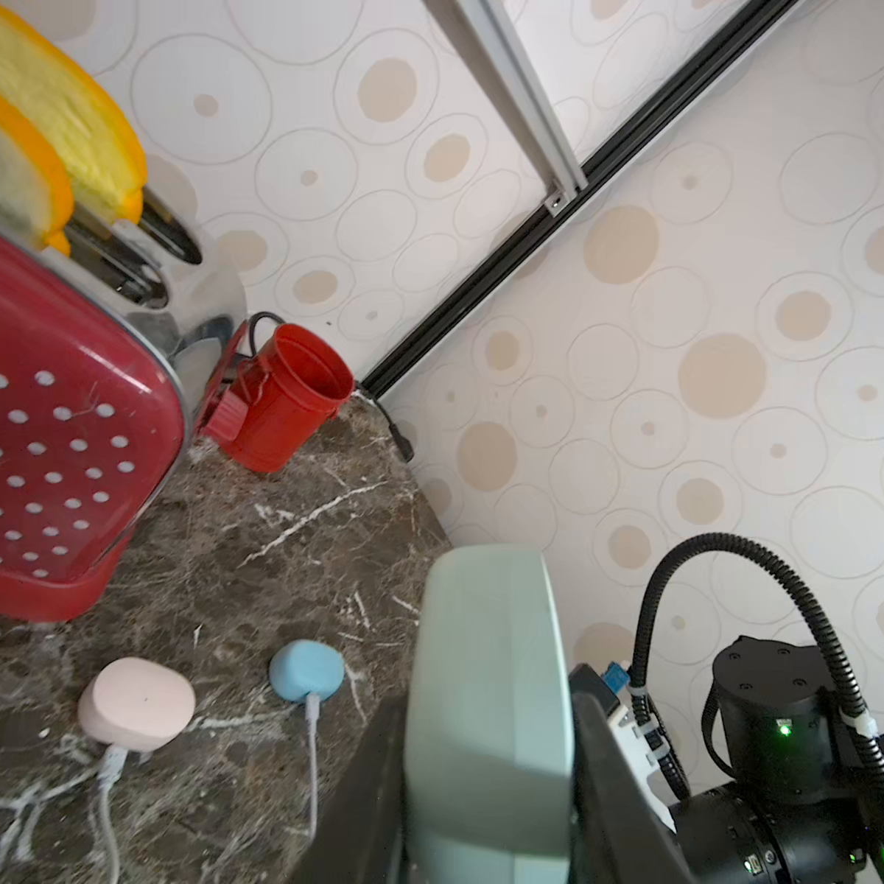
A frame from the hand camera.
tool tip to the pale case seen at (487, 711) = 19 millimeters
